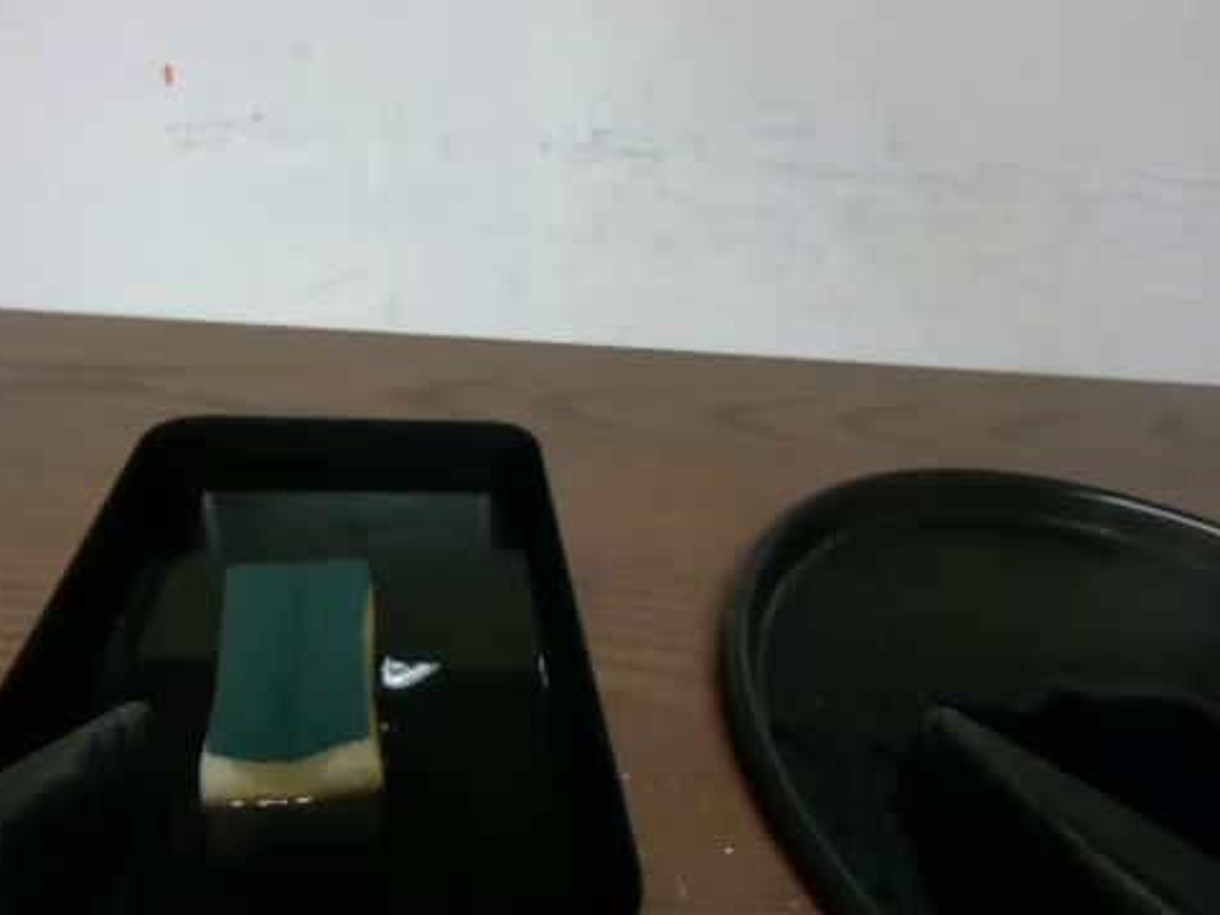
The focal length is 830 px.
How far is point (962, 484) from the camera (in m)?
0.455
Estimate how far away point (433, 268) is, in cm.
57.4
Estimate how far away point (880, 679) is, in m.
0.339
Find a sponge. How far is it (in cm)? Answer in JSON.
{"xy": [291, 740], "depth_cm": 26.8}
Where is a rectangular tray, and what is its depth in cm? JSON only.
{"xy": [415, 496], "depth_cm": 43.0}
